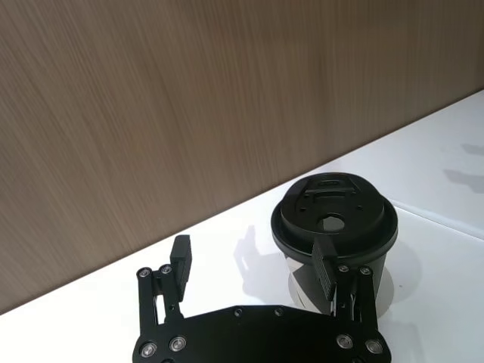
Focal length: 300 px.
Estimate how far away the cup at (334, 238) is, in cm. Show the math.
Physical size: about 7.7 cm
Edge pixels: (285, 254), (397, 220)
Size in pixels = sqrt((397 - 285)^2 + (254 - 220)^2) = 117 px
Depth = focal length * physical size / size in pixels = 300 * 7.7 / 117 = 19.7 cm
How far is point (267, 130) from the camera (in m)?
0.382
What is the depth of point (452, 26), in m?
0.450
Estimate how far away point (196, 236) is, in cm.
38.7
